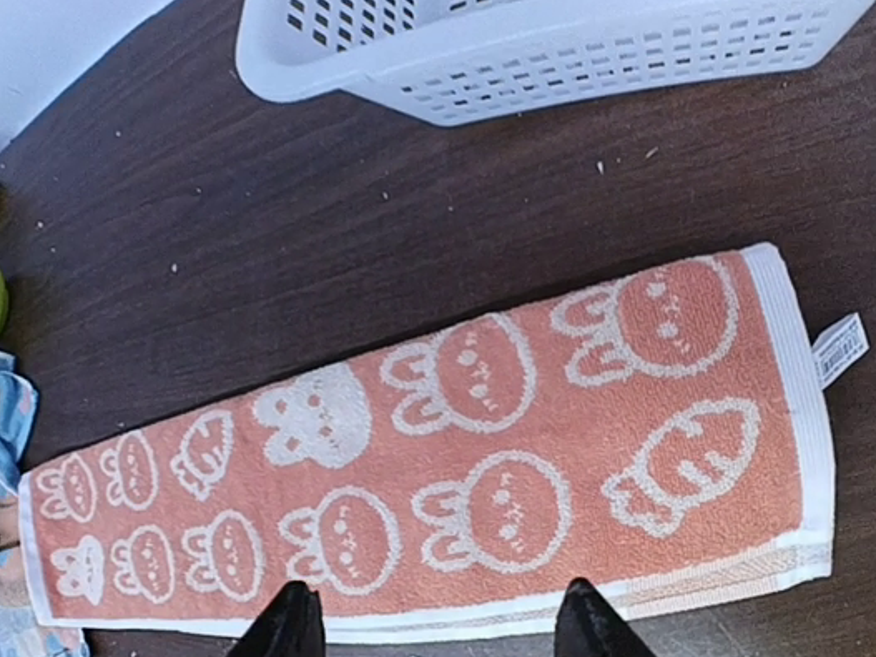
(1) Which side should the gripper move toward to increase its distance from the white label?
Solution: left
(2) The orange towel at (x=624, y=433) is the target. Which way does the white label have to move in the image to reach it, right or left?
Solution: left
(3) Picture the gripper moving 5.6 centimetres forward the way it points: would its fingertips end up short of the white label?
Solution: Yes.
